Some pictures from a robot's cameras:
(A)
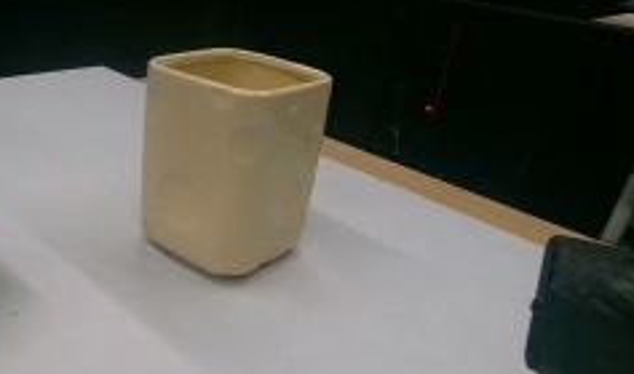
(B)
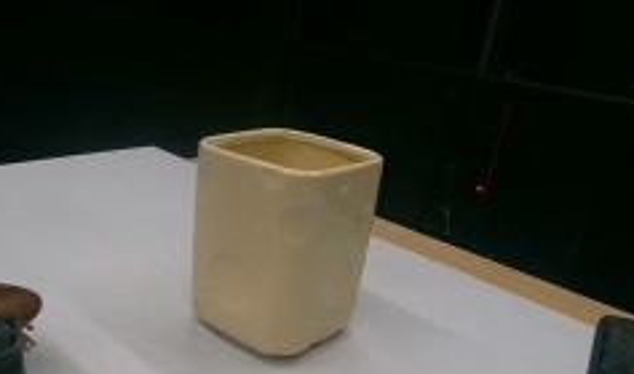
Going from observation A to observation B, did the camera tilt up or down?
up

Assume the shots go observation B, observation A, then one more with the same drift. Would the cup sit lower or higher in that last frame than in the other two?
higher

